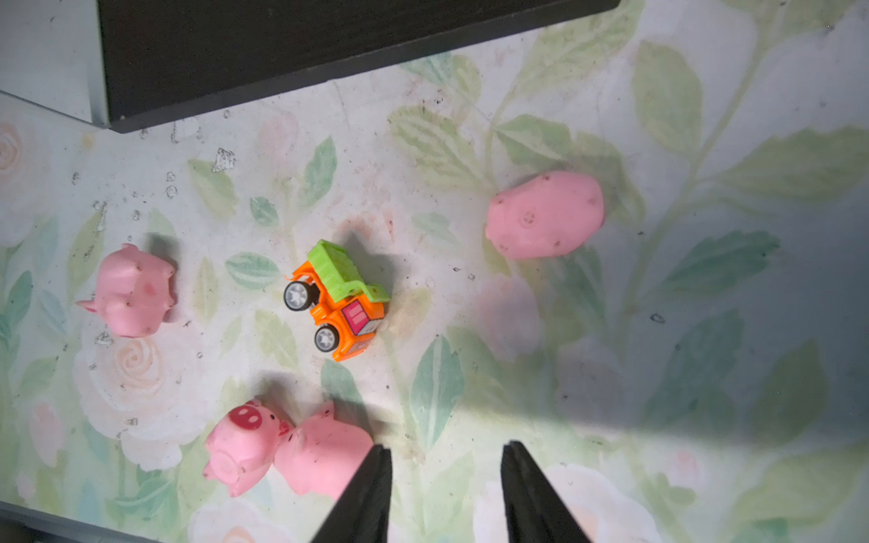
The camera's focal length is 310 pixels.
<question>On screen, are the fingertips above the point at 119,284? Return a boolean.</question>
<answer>false</answer>
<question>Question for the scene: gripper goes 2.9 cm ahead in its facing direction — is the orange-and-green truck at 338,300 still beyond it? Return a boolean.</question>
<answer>true</answer>
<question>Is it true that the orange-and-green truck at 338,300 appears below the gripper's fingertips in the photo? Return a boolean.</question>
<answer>false</answer>
